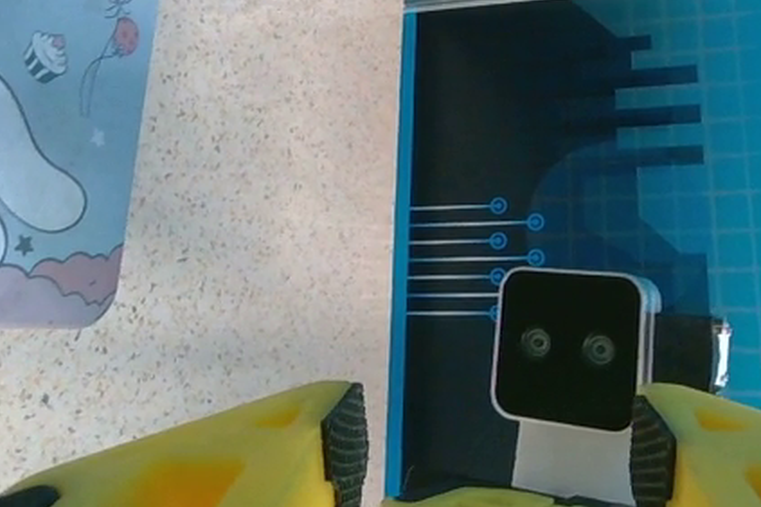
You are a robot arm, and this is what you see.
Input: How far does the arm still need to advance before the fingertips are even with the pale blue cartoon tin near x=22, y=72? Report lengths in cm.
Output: 11.4 cm
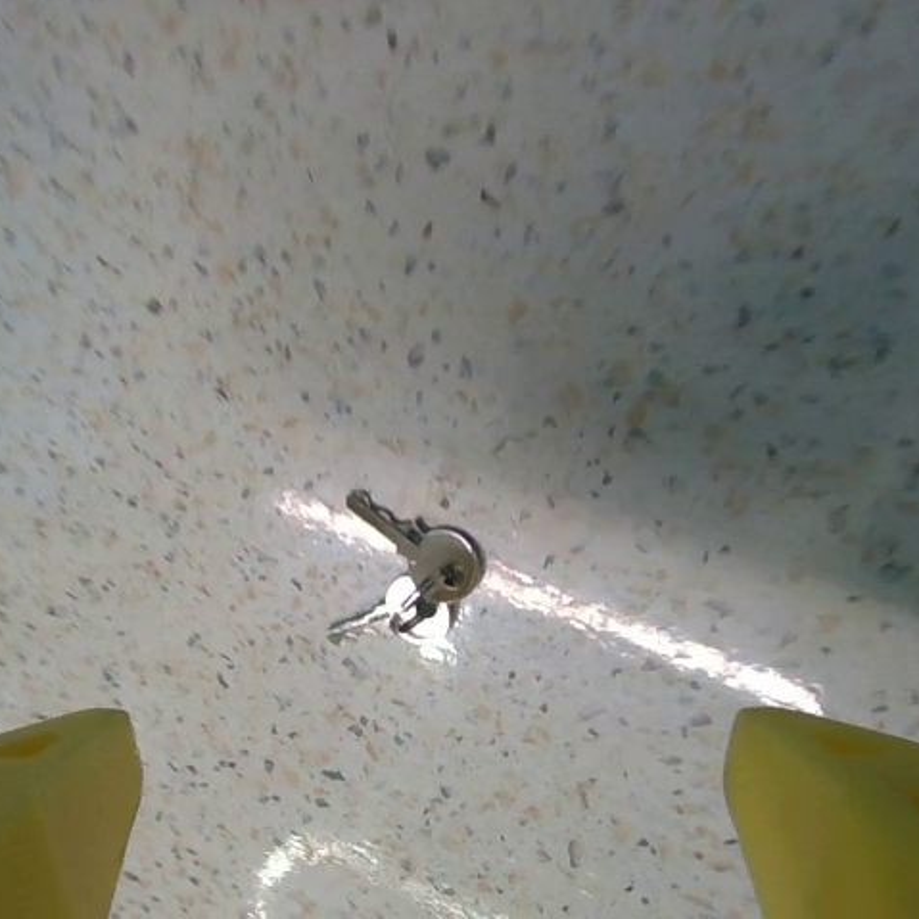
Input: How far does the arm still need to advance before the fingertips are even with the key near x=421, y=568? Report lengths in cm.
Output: 5.3 cm
